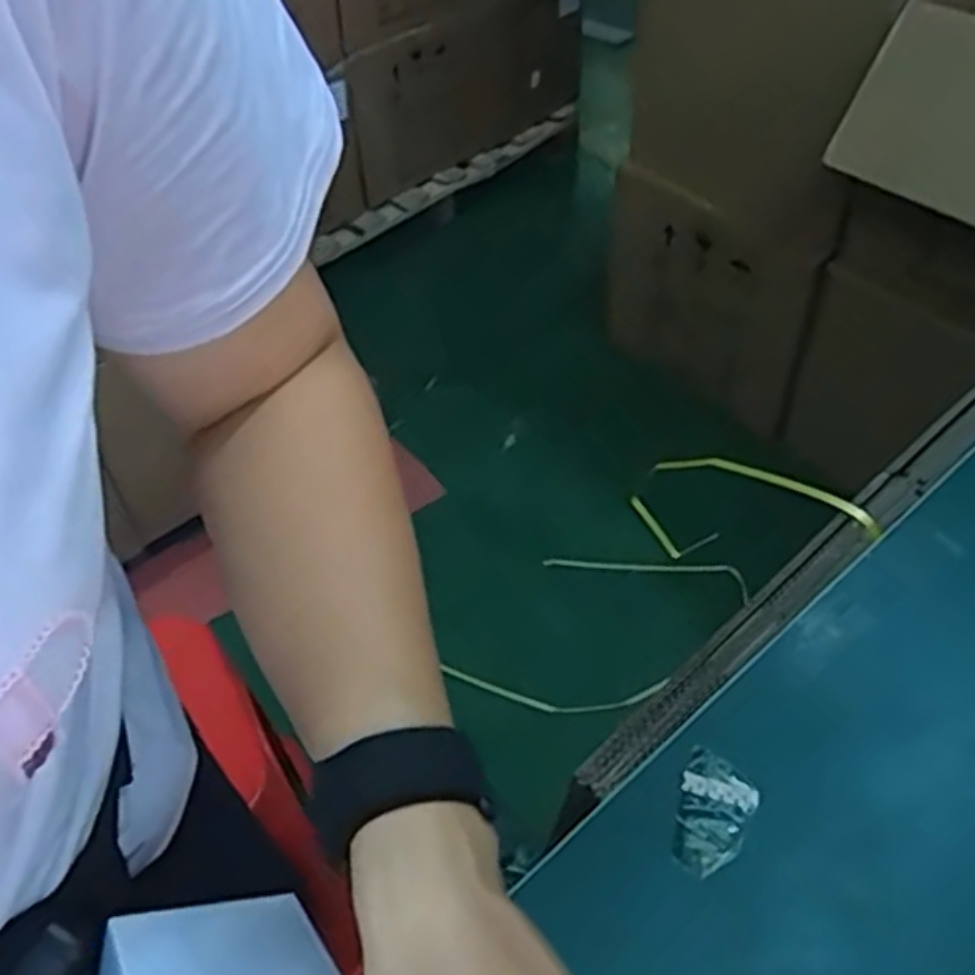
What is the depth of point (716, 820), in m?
0.55
